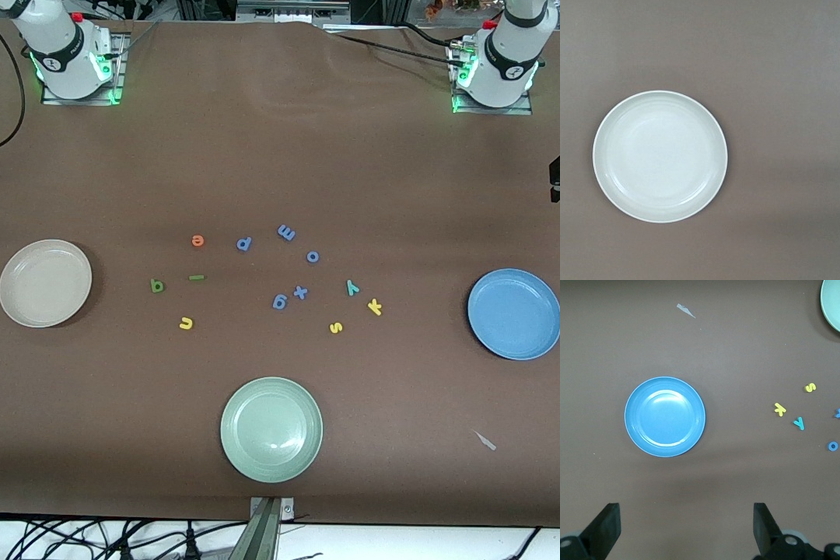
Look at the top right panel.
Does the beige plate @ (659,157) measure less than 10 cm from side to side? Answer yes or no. No
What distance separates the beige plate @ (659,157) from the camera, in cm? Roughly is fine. About 53 cm.
